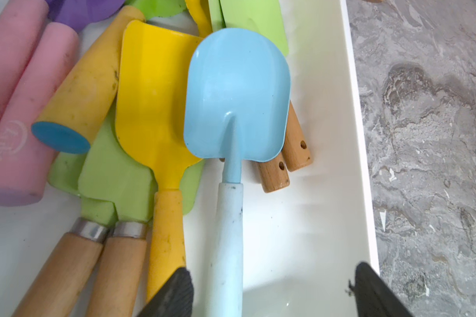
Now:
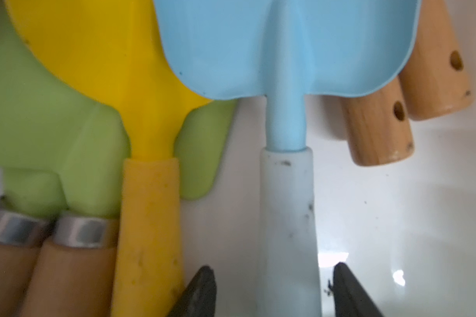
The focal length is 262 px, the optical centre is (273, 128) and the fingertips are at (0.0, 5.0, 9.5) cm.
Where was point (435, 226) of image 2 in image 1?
[303, 225]
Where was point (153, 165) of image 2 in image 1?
[172, 192]
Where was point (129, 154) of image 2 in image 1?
[157, 190]
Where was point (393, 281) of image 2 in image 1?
[287, 262]
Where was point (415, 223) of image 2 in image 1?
[295, 225]
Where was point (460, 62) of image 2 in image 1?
[305, 145]
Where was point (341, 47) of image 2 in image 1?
[256, 139]
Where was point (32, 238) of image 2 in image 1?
[101, 236]
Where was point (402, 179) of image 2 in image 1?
[288, 204]
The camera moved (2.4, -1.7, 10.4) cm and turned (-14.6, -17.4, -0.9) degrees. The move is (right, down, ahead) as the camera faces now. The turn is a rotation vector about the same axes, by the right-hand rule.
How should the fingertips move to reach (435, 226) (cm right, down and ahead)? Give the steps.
Match in image 1: (303, 225)
Lens distortion: small
Without the rotation = (303, 225) rotated by (14.6, 17.4, 0.9) degrees = (384, 160)
Shift in y = 160 - 226 = -66 px
Pixels from centre = 160 - 128 = 32 px
Depth = (focal length * move down - pixels from centre * move ahead) / shift = (262 * (-1.7) - 32 * 10.4) / (-66) = (-445.4 - 332.8) / (-66) = -778.2 / (-66) = 11.8 cm
Right of the camera ~ 7.3 cm
Down from the camera ~ 4.1 cm
Offset = (right, down, depth) - fingertips = (7.3, 4.1, 11.8) - (0.0, 5.0, 9.5) = (7.3, -0.9, 2.3) cm
Would the fingertips close on that exact spot? no
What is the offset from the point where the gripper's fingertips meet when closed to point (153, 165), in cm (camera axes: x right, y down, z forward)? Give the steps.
Match in image 1: (172, 192)
Lens distortion: small
Without the rotation = (172, 192) rotated by (14.6, 17.4, 0.9) degrees = (258, 121)
Shift in x = 258 - 153 = 105 px
Pixels from centre = 258 - 273 = -15 px
Depth = (focal length * move right - pixels from centre * move ahead) / shift = (262 * 2.4 - (-15) * 10.4) / 105 = (628.8 - (-156)) / 105 = 784.8 / 105 = 7.5 cm
Right of the camera = (x - centre x) * depth / focal length = (153 - 273) * 7.5 / 262 = -3.4 cm
Down from the camera = (y - centre y) * depth / focal length = (165 - 128) * 7.5 / 262 = 1.1 cm
Offset = (right, down, depth) - fingertips = (-3.4, 1.1, 7.5) - (0.0, 5.0, 9.5) = (-3.4, -3.9, -2.0) cm
Would the fingertips close on that exact spot? no
